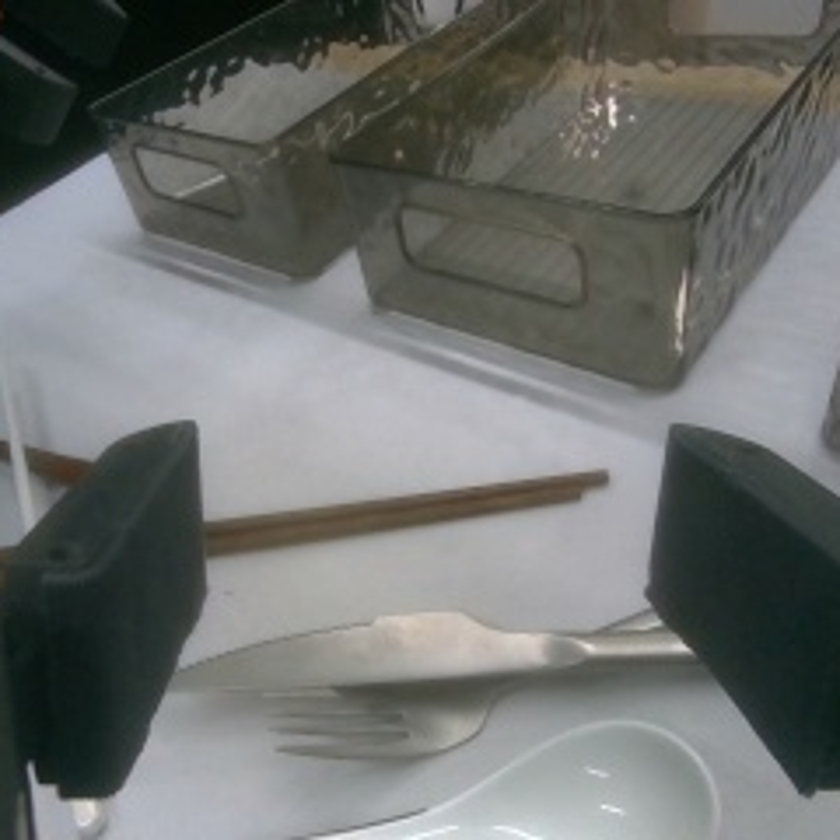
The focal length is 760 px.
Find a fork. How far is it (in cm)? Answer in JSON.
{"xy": [379, 722], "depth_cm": 21.4}
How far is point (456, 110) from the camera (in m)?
0.370
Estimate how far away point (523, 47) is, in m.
0.397
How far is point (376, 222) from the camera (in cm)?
32.1
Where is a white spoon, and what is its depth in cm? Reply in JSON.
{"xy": [610, 782], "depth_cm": 18.3}
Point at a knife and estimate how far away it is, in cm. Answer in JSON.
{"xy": [425, 645], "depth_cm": 21.6}
